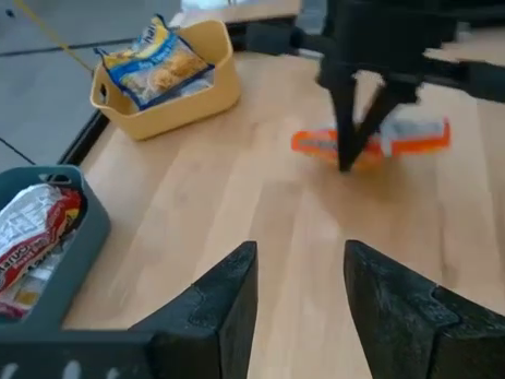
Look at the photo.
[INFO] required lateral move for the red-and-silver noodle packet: Left
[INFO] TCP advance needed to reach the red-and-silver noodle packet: 8.3 inches
